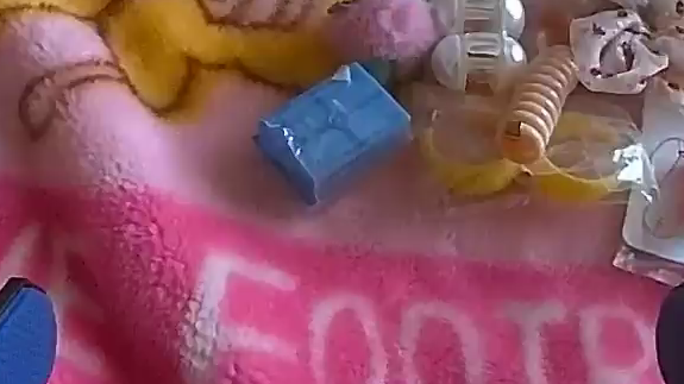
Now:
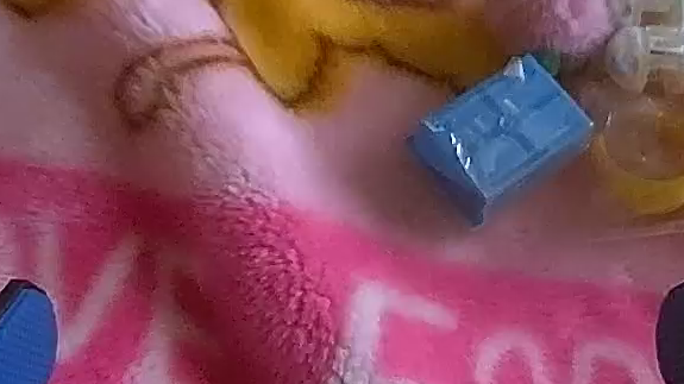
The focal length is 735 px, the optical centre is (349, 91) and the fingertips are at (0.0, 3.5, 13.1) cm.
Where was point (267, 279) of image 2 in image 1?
[133, 250]
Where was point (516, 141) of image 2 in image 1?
[342, 133]
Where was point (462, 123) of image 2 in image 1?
[295, 120]
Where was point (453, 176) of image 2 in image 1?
[289, 164]
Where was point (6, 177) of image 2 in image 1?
out of view
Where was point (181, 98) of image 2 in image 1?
[69, 109]
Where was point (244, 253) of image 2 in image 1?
[116, 229]
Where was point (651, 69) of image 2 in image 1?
[470, 70]
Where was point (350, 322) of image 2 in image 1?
[200, 282]
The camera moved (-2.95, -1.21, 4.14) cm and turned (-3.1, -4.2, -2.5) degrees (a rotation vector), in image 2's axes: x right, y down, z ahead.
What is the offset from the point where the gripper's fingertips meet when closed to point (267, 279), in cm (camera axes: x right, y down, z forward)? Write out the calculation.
Same point in image 1: (133, 250)
Lens distortion: small
With the camera's turn undone = (133, 250) rotated by (3.1, 4.2, 2.5) degrees = (187, 198)
Shift in y = 198 - 279 = -81 px
Pixels from centre = 198 - 91 = 107 px
Depth = (focal length * move down - pixels from centre * move ahead) / shift = (735 * (-1.21) - 107 * 4.14) / (-81) = (-889.35 - 442.98) / (-81) = -1332.33 / (-81) = 16.4 cm
Right of the camera = (x - centre x) * depth / focal length = (267 - 349) * 16.4 / 735 = -1.8 cm
Down from the camera = (y - centre y) * depth / focal length = (279 - 91) * 16.4 / 735 = 4.2 cm
Offset = (right, down, depth) - fingertips = (-1.8, 4.2, 16.4) - (0.0, 3.5, 13.1) = (-1.8, 0.7, 3.3) cm
If I closed now, would that point be between the fingertips? no
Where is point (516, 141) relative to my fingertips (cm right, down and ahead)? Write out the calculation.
Same point in image 1: (342, 133)
Lens distortion: small
With the camera's turn undone = (342, 133) rotated by (3.1, 4.2, 2.5) degrees = (395, 94)
Shift in x = 395 - 516 = -121 px
Pixels from centre = 395 - 349 = 46 px
Depth = (focal length * move right - pixels from centre * move ahead) / shift = (735 * (-2.95) - 46 * 4.14) / (-121) = (-2168.25 - 190.44) / (-121) = -2358.69 / (-121) = 19.5 cm
Right of the camera = (x - centre x) * depth / focal length = (516 - 349) * 19.5 / 735 = 4.4 cm
Down from the camera = (y - centre y) * depth / focal length = (141 - 91) * 19.5 / 735 = 1.3 cm
Offset = (right, down, depth) - fingertips = (4.4, 1.3, 19.5) - (0.0, 3.5, 13.1) = (4.4, -2.2, 6.4) cm
If I closed now, would that point be between the fingertips? no
